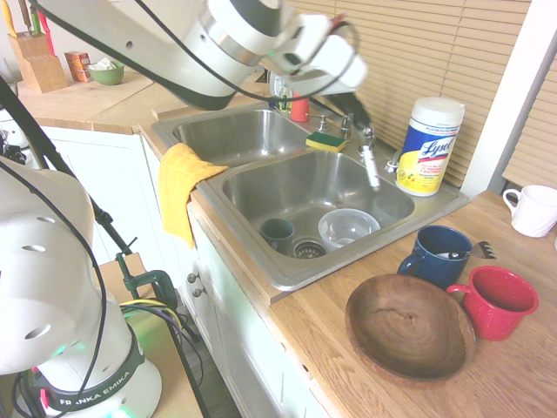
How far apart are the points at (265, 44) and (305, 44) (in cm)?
6.9
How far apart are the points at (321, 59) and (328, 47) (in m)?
0.019
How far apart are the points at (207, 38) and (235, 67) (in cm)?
4.6
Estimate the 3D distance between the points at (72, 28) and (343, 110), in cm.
42.1
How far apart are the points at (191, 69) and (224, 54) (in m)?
0.050
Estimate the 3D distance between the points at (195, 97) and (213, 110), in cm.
3.2
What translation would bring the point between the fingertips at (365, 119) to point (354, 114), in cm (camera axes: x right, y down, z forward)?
-2.5, -0.3, -2.4
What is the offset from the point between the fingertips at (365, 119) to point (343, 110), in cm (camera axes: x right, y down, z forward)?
-4.2, -1.4, -1.1
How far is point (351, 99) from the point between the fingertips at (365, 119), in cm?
5.7
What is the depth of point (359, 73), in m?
0.484
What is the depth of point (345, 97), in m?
0.575
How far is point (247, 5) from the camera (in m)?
0.385
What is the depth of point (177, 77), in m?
0.432
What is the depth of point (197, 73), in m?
0.436
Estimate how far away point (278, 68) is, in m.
0.525
